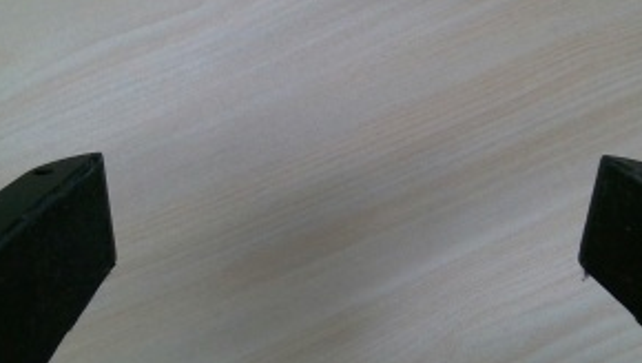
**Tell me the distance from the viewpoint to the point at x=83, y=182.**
81 mm

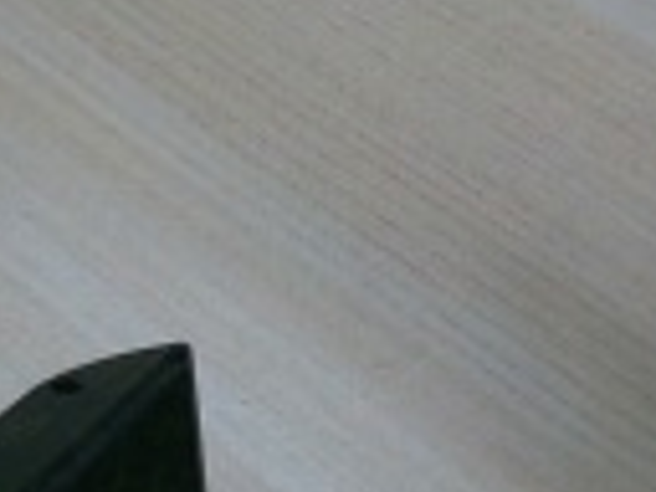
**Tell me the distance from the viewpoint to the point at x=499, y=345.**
154 mm

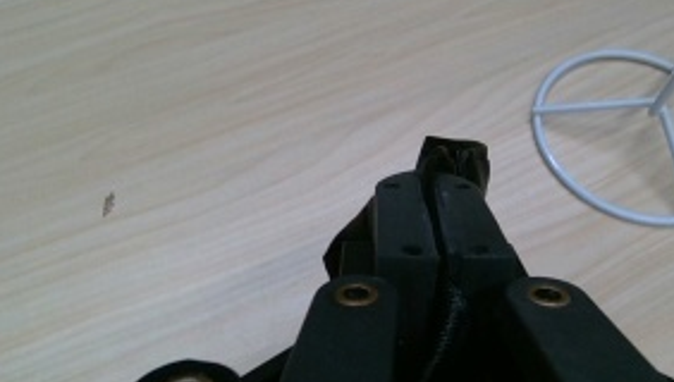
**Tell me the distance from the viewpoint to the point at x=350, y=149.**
327 mm

